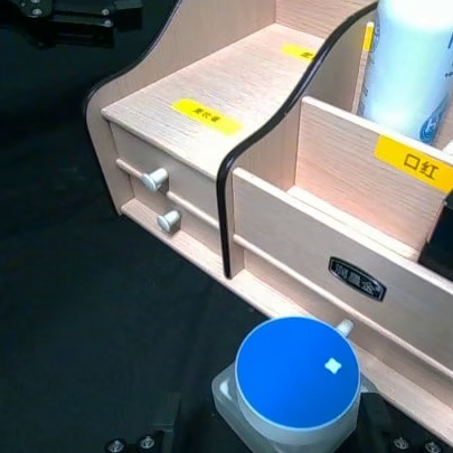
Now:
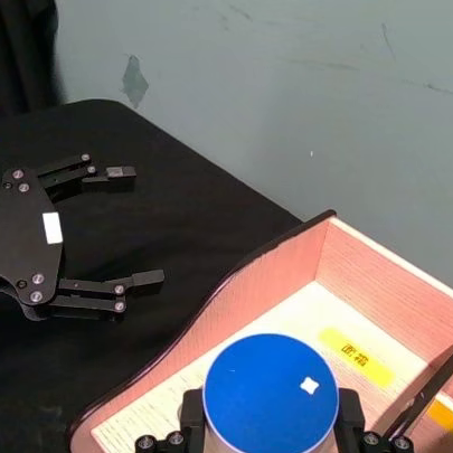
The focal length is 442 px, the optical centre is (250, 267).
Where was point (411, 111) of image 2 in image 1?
out of view
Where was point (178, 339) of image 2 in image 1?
[160, 36]
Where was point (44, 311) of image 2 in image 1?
[45, 36]
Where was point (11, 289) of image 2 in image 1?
[15, 11]
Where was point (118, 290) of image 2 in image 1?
[104, 12]
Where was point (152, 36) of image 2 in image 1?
out of view
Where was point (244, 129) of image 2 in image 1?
out of view
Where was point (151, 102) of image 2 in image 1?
out of view
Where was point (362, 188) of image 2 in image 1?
out of view
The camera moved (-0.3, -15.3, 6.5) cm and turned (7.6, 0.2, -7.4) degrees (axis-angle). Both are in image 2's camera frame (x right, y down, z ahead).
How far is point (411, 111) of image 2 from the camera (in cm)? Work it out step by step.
In image 1: out of view, so can't triangulate
Depth by eye ≈ 36.3 cm
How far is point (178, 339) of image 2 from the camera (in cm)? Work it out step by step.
In image 1: (160, 36)
Lens distortion: small
Corrected for the turn = (160, 36) rotated by (-7.6, -0.2, 7.4) degrees = (189, 97)
Shift in y = 97 − 339 = -242 px
Pixels from centre = 97 − 267 = -170 px
Depth = (focal length × move down − pixels from centre × move ahead) ÷ shift = (442 × (-15.3) − (-170) × 6.5) ÷ (-242) = (-6762.6 − (-1105)) ÷ (-242) = -5657.6 ÷ (-242) = 23.4 cm
